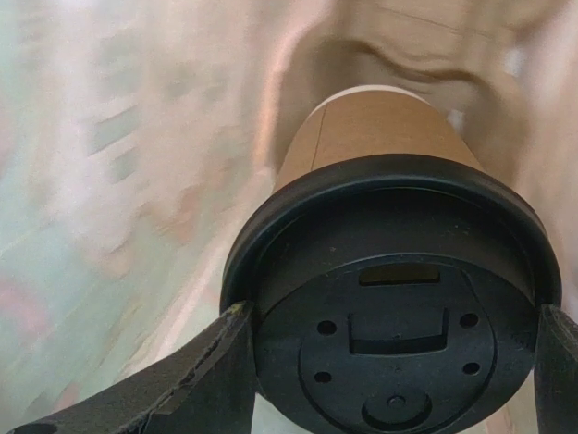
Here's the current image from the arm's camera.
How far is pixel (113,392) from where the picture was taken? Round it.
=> 10 cm
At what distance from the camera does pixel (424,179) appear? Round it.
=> 13 cm
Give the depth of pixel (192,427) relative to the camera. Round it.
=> 9 cm
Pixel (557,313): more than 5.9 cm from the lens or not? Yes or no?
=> yes
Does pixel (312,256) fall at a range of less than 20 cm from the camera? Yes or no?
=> yes
